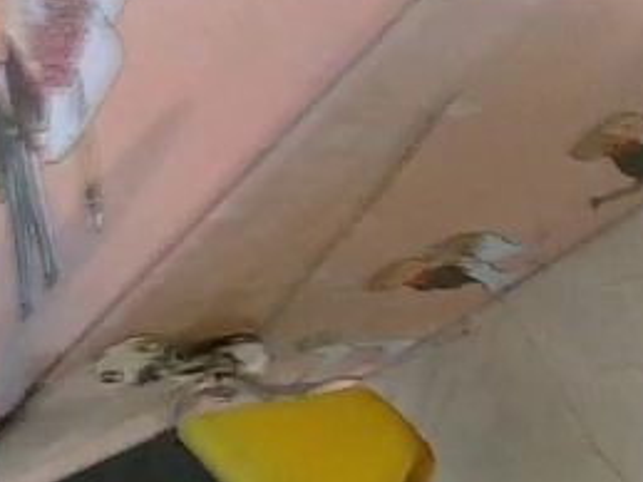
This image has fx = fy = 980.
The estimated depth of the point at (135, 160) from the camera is 17 cm.
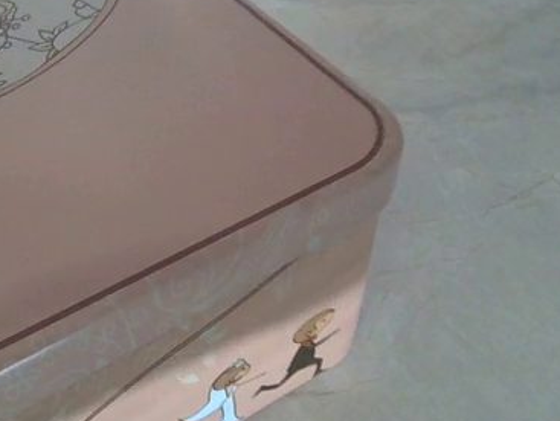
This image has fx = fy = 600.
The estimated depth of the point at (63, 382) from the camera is 10 cm.
